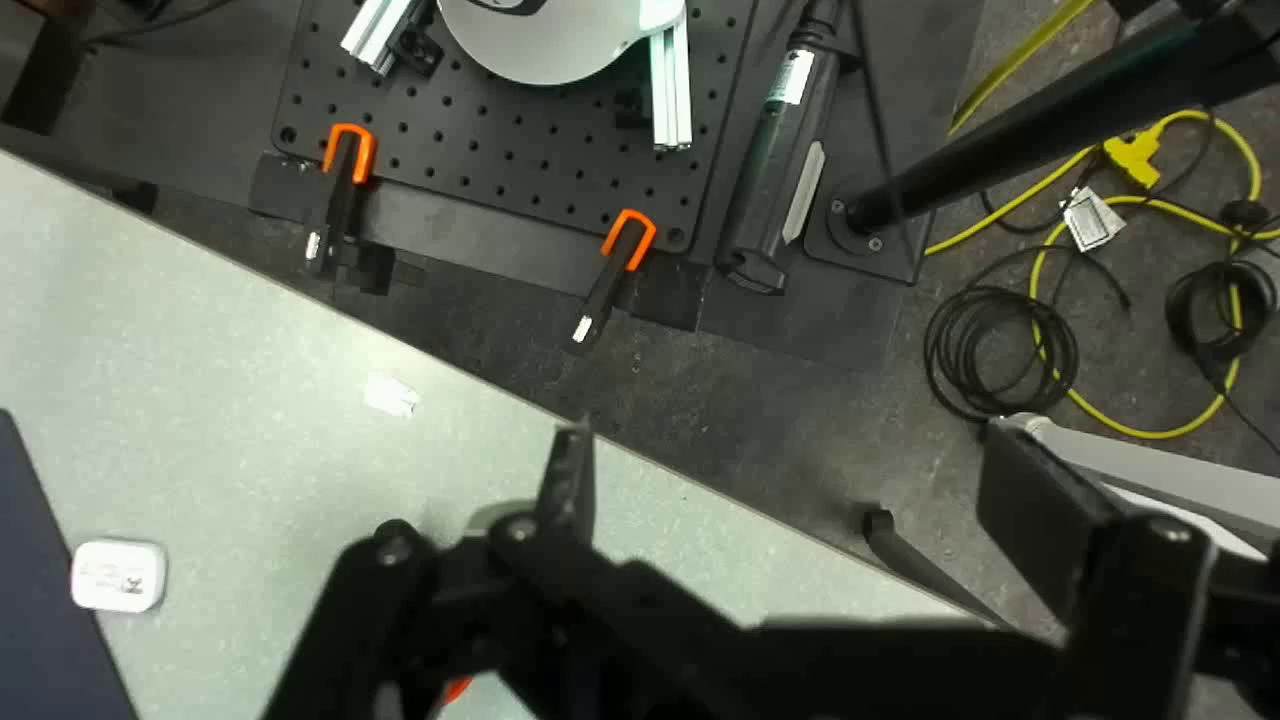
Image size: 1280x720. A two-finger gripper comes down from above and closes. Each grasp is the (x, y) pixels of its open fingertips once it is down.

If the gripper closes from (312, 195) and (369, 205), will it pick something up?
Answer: Yes

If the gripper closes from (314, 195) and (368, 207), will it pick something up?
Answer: Yes

